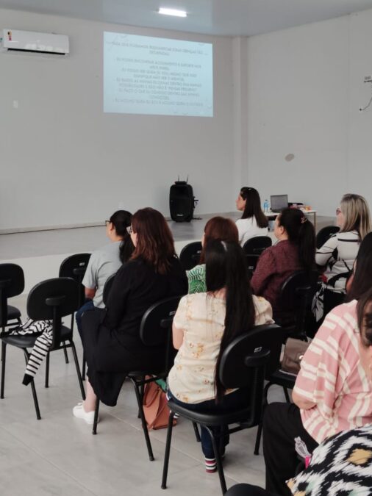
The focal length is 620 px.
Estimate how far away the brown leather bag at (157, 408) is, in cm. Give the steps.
Endpoints: (150, 381), (159, 429)
Physical span ≈ 25.2 cm
Span in pixels = √((159 − 150)² + (429 − 381)²) = 49 px
Distance from the camera = focal length × physical span ÷ span in pixels = 620 × 25.2 ÷ 49 = 318.9 cm
